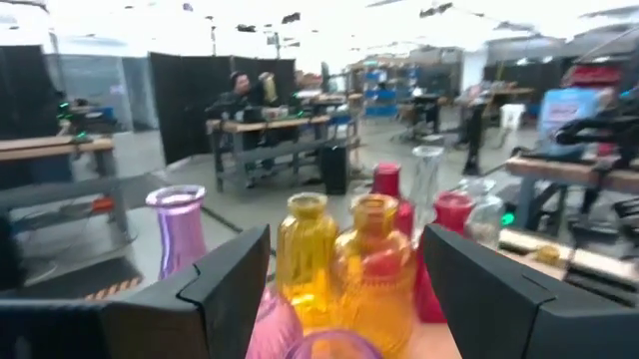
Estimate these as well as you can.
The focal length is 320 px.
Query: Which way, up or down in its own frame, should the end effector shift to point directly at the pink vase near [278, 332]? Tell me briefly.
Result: You'd move down.
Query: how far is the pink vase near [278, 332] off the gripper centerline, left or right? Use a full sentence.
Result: With respect to the gripper tips, the lateral displacement of the pink vase near [278, 332] is 31 mm to the left.
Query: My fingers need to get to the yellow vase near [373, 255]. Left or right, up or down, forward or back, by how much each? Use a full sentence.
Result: To bring the fingertips to the yellow vase near [373, 255], the gripper must move 25 mm to the right, 66 mm down and 92 mm forward.
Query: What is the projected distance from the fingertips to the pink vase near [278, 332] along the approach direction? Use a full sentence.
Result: The approach-axis offset between the TCP and the pink vase near [278, 332] is 23 mm.
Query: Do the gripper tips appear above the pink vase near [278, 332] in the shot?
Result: Yes.
